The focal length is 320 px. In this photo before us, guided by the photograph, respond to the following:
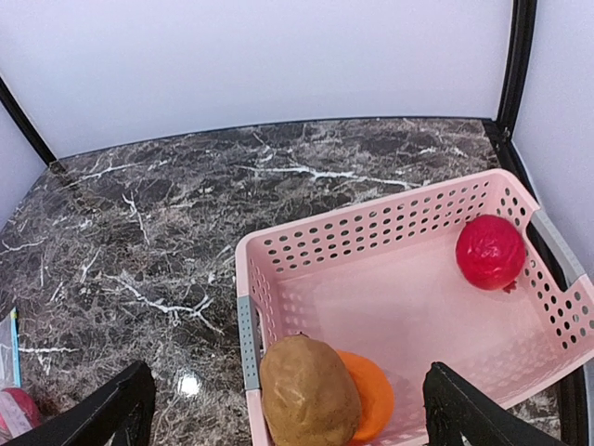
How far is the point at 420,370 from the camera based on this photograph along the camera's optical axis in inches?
10.08

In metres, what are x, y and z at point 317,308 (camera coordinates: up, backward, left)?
(-0.087, -0.322, -0.031)

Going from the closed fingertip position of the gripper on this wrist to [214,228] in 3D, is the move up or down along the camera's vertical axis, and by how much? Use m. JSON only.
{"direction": "up", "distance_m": 0.046}

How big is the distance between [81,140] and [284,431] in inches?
34.25

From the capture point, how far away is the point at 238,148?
54.6 centimetres

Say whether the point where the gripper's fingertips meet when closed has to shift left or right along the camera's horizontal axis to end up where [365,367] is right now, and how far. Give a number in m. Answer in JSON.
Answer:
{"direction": "right", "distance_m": 0.058}

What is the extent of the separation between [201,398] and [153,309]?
13.4 cm

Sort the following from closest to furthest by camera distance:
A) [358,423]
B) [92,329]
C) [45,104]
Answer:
[358,423]
[92,329]
[45,104]

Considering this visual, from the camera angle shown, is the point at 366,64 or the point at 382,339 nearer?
the point at 382,339

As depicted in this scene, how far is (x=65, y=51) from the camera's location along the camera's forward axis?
51.5 centimetres

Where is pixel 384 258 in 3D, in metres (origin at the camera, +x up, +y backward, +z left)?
(-0.039, -0.341, -0.107)

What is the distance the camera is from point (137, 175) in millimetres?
572

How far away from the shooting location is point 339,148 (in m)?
0.49

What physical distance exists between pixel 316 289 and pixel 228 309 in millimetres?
102

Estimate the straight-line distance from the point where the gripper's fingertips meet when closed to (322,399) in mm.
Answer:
89

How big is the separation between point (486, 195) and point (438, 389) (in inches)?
11.47

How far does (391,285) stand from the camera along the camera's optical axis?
1.046 feet

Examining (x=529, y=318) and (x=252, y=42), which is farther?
(x=252, y=42)

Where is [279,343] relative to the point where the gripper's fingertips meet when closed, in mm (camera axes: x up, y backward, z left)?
(-27, -107, 6)

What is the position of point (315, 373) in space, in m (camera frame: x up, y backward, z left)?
(-0.088, -0.173, -0.016)

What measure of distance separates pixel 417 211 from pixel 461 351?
0.15 m

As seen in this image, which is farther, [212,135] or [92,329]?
[212,135]

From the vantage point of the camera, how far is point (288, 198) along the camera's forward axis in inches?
17.26

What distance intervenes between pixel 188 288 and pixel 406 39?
49.0 centimetres

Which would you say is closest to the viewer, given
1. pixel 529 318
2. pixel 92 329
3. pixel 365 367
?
pixel 365 367

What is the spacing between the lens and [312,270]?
1.133ft

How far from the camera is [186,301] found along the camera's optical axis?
14.33 inches
